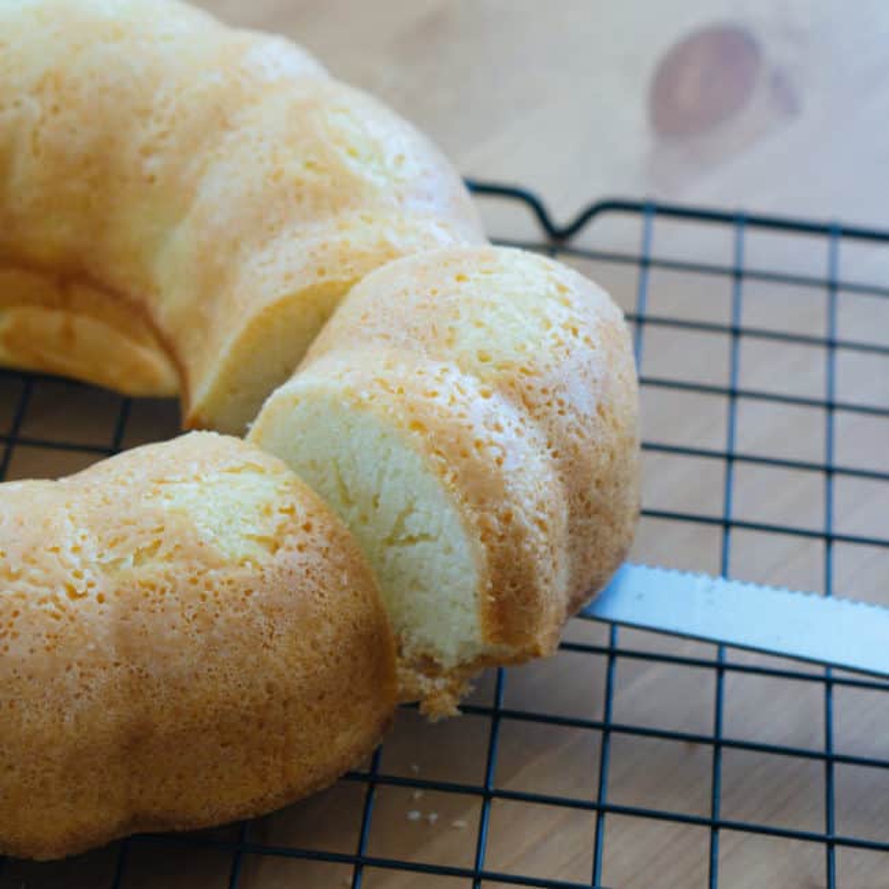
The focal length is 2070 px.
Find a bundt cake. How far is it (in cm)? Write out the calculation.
Pixel: (472, 449)
Edge pixels: (452, 248), (452, 707)
Apparent size = 707 - 248 = 459 px
Physical size ≈ 8.5 cm
Depth = focal length · physical size / apparent size = 2070 · 8.5 / 459 = 38.3 cm
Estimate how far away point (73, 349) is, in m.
0.463
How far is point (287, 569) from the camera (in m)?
0.372
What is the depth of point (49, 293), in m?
0.457
